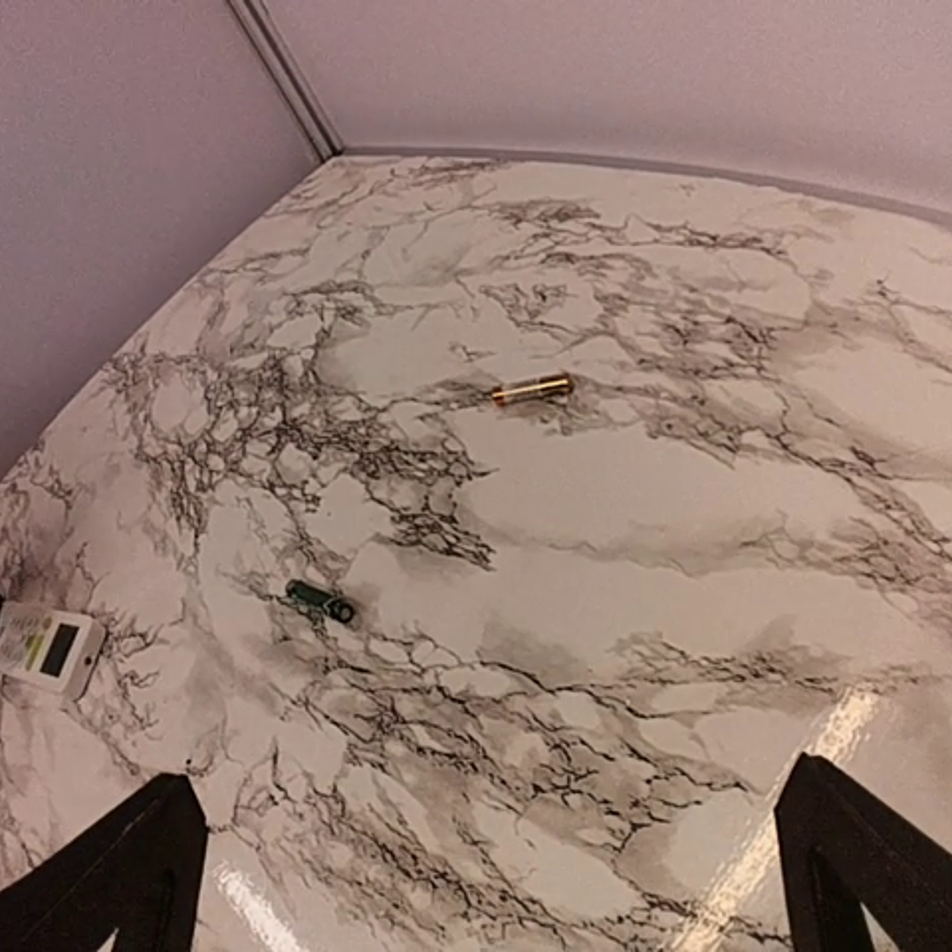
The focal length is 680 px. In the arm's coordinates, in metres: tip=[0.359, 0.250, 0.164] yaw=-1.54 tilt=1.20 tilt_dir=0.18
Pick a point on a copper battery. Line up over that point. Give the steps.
Copper battery: at (556, 385)
Spot straight below the gripper: (645, 889)
Error right in the image ≈ -0.014 m
Error up in the image ≈ 0.249 m
Image right, in the arm's axes = (cos(yaw), sin(yaw)) = (cos(-1.54), sin(-1.54)) = (0.031, -1.000)
Image up, in the arm's axes = (-sin(yaw), cos(yaw)) = (1.000, 0.031)
Move = error right × image right + error up × image up = -0.014 × (0.031, -1.000) + 0.249 × (1.000, 0.031) = (0.249, 0.022) m
New position = tip + move = (0.359, 0.250) + (0.249, 0.022) = (0.608, 0.272) m
Distance to move = √(0.249² + 0.022²) = 0.250 m
Already lined up (within 0.02 m)? 0.250 ≥ 0.02, so no
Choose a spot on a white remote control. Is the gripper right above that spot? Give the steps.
White remote control: at (40, 645)
Spot straight below the gripper: (645, 889)
Error right in the image ≈ -0.376 m
Error up in the image ≈ 0.142 m
Image right, in the arm's axes = (cos(yaw), sin(yaw)) = (cos(-1.54), sin(-1.54)) = (0.031, -1.000)
Image up, in the arm's axes = (-sin(yaw), cos(yaw)) = (1.000, 0.031)
Move = error right × image right + error up × image up = -0.376 × (0.031, -1.000) + 0.142 × (1.000, 0.031) = (0.130, 0.380) m
New position = tip + move = (0.359, 0.250) + (0.130, 0.380) = (0.489, 0.630) m
Distance to move = √(0.130² + 0.380²) = 0.402 m
Lined up (within 0.02 m)? 0.402 ≥ 0.02, so no
